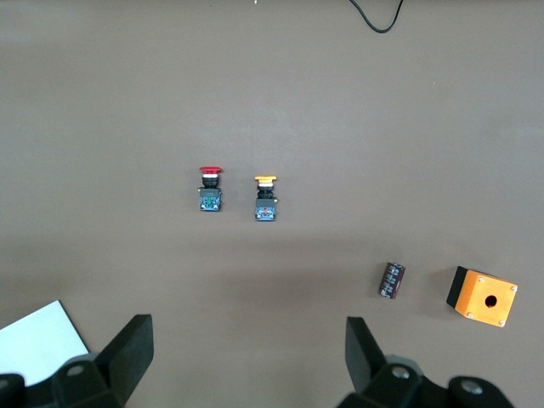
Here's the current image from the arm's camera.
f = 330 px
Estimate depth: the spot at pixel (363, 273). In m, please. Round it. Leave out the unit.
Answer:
0.62
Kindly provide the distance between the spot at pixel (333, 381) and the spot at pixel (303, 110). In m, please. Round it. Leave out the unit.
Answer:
0.52
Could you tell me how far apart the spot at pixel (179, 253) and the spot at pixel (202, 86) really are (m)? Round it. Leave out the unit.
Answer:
0.31
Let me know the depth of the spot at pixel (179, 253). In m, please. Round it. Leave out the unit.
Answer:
0.62
